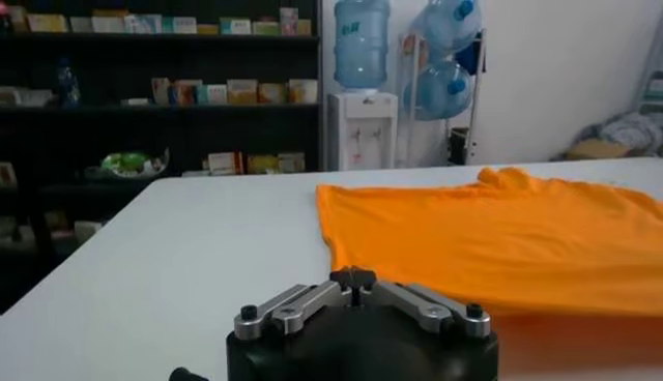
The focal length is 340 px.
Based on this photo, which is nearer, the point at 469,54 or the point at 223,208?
the point at 223,208

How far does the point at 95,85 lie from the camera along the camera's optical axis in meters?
1.74

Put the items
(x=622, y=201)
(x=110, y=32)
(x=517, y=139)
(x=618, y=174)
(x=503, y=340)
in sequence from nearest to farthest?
(x=503, y=340) → (x=622, y=201) → (x=618, y=174) → (x=110, y=32) → (x=517, y=139)

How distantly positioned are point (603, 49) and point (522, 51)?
552mm

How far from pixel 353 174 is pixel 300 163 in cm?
121.6

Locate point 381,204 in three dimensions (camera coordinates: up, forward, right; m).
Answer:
(-0.018, 0.569, 0.079)

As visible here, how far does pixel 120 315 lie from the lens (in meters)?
0.32

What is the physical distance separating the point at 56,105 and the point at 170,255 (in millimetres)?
1695

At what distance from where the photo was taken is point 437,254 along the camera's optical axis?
0.42 metres

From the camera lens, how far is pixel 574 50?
6.828ft

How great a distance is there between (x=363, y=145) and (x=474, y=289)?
1.40 meters

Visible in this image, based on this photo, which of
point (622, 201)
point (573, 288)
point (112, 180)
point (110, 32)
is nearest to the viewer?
point (573, 288)

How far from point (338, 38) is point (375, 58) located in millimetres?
200

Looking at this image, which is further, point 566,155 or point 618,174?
point 566,155

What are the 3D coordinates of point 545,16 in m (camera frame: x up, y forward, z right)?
(1.045, 1.983, 1.242)

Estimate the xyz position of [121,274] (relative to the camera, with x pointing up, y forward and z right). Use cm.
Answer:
(-9.2, 38.0, -24.0)

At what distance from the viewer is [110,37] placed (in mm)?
1483

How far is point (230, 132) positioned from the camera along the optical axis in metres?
1.89

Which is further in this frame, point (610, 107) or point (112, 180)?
point (610, 107)

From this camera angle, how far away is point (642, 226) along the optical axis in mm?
482

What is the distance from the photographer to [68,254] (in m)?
1.73

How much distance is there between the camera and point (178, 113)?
1.82 meters

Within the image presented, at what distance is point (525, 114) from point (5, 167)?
2942 millimetres
